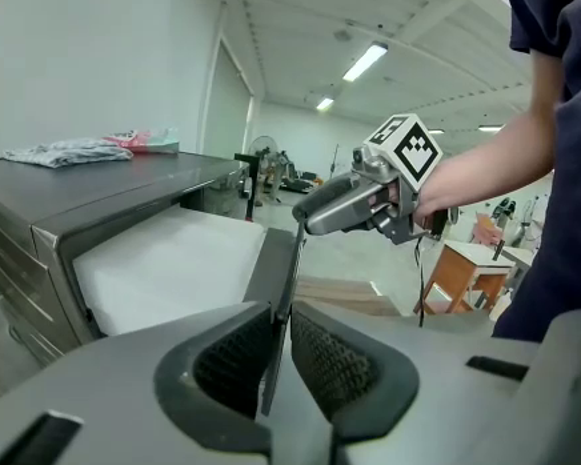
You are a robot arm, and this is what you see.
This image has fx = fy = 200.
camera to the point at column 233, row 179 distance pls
0.45 m
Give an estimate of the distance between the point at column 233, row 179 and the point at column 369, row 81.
4.50 m
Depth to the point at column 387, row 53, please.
2.18 m
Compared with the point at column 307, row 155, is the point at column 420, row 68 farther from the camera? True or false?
false
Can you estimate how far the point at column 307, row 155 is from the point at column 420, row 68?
3.37 m
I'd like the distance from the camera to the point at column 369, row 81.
3.31 m
